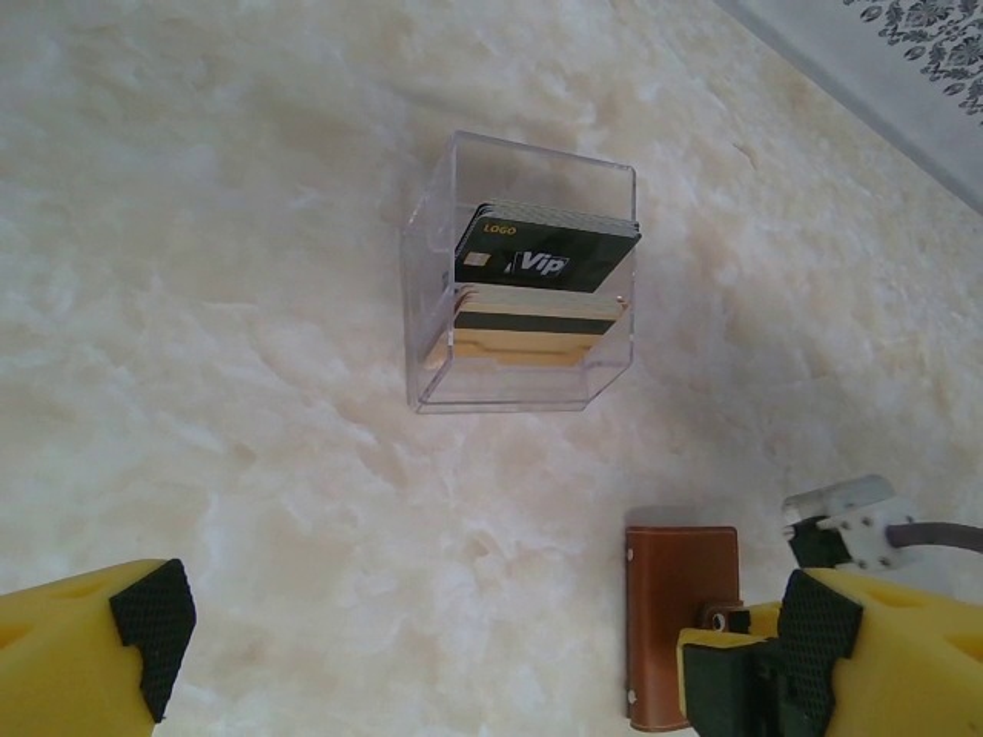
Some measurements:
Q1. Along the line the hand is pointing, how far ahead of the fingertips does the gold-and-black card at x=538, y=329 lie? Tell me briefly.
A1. Still 20 centimeters.

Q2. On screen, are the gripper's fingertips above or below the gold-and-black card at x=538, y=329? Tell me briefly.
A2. In the photo, the gripper's fingertips are below the gold-and-black card at x=538, y=329.

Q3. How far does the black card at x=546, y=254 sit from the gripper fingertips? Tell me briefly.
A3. 22 centimeters, roughly.

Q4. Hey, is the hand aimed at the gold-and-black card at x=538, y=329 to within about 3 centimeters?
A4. Nope

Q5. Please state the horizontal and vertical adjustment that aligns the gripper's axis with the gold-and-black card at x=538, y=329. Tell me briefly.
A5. Move 2 centimeters right and 4 centimeters down.

